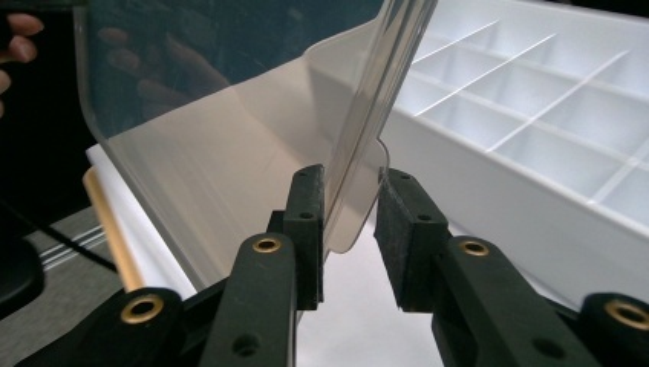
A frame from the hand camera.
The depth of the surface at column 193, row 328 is 0.06 meters.
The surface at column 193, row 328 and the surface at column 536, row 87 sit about 0.34 meters from each other.
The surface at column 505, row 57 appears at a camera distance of 0.31 meters.
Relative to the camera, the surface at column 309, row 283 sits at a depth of 0.08 meters.
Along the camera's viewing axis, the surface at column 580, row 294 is 0.18 meters out.
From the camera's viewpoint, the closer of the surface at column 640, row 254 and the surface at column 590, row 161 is the surface at column 640, row 254.
